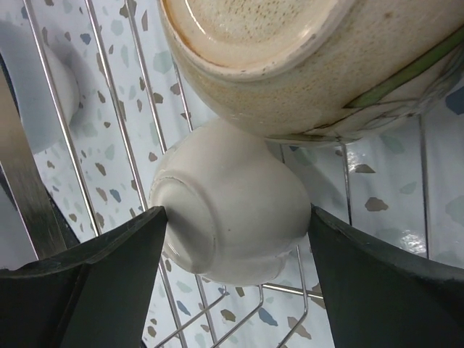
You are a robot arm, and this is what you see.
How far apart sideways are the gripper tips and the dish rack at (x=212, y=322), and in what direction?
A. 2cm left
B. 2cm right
A.
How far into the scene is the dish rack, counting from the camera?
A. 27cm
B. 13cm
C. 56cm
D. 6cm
A.
